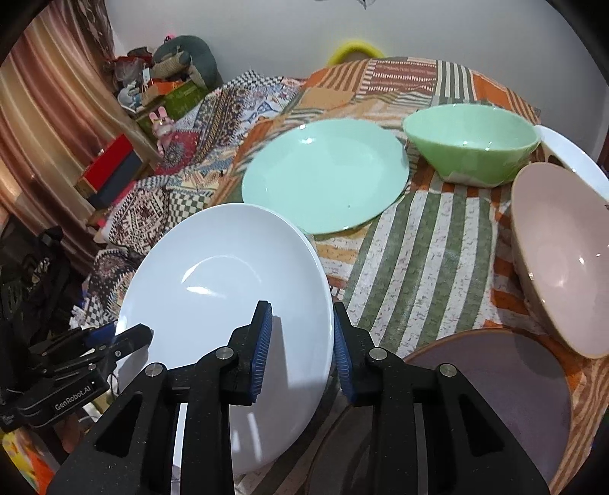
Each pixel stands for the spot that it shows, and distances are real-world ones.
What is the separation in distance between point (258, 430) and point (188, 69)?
169.1 centimetres

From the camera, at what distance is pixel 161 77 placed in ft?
3.33

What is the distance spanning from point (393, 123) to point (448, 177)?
0.13 metres

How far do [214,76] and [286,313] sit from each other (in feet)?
5.29

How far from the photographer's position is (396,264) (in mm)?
157

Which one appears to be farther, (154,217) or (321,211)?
(154,217)

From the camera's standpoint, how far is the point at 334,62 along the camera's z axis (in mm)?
1002

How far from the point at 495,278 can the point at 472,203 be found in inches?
2.48

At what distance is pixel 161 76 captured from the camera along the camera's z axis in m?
1.01

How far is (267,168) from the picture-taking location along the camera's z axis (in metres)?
0.27

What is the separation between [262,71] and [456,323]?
1.62m

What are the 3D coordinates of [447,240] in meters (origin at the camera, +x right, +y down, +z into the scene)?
(0.106, -0.009, 0.142)

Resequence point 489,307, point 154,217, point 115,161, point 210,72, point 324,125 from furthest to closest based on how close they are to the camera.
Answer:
point 210,72
point 115,161
point 154,217
point 324,125
point 489,307

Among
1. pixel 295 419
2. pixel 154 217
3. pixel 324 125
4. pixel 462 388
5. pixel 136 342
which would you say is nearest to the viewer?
pixel 462 388

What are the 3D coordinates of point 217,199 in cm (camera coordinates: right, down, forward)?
(-11.2, -7.6, 31.1)

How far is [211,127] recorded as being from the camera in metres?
0.70

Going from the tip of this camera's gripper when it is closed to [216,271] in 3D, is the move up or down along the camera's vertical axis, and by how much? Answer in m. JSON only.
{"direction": "up", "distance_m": 0.023}

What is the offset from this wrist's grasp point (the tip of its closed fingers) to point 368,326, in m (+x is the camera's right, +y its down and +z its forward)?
(0.045, 0.012, 0.016)

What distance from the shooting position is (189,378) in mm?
66

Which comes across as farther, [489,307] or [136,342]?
[136,342]

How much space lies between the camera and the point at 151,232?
0.55 metres

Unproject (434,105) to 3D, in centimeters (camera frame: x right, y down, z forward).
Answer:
(26.9, -29.2, 33.9)

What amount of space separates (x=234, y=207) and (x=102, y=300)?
0.52 meters

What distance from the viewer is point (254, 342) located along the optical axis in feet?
0.28

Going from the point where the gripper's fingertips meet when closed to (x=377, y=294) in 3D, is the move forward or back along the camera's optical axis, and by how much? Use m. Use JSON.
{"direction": "forward", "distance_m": 0.024}

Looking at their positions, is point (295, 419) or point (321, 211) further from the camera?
point (321, 211)

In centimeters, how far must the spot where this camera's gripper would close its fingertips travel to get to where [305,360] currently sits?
2.7
